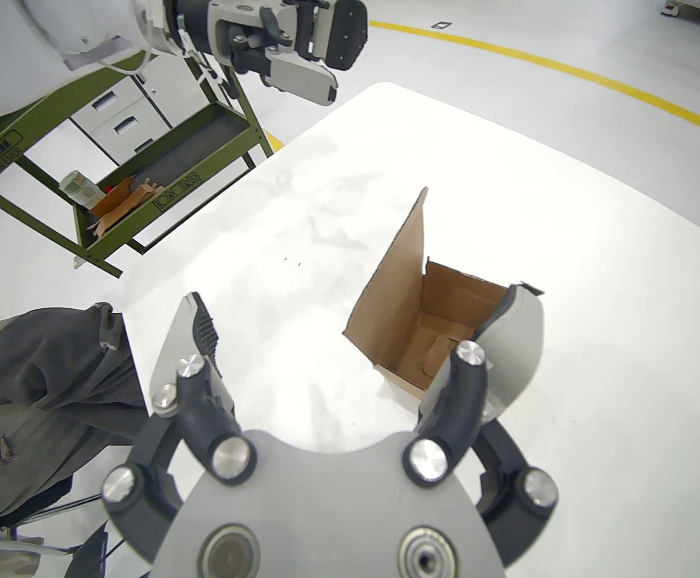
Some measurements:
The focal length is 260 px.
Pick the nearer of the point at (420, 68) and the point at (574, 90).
point at (574, 90)
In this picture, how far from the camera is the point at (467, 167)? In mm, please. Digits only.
334
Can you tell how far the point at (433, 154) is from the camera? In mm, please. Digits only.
358
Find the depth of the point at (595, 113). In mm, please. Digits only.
1072
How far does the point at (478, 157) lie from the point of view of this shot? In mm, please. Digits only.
337
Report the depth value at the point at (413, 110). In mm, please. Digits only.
410
